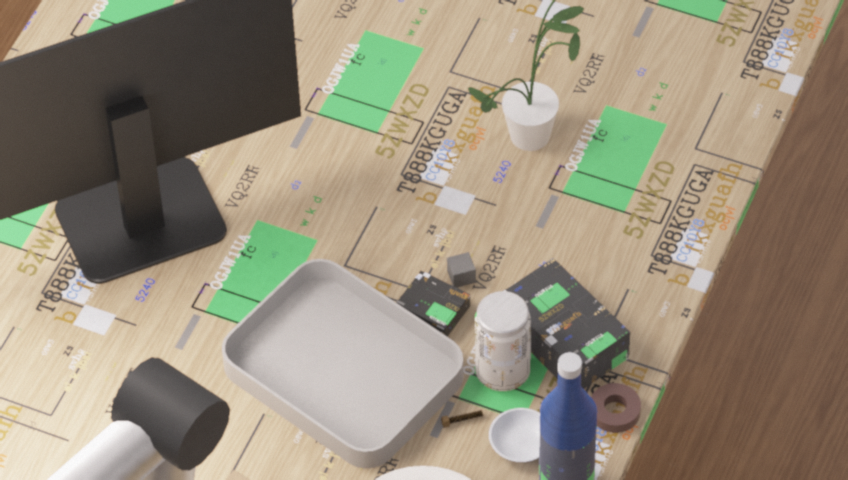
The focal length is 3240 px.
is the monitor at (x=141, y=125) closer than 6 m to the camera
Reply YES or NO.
YES
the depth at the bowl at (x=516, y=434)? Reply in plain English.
The bowl at (x=516, y=434) sits about 4.48 m away.
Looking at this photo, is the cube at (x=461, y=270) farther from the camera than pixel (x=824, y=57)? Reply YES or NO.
NO
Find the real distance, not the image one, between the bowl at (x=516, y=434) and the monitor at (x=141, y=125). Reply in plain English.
About 0.67 m, straight-line.
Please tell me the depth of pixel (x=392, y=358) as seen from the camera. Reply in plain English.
Maybe 4.57 m.
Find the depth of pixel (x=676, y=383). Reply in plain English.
5.41 m.
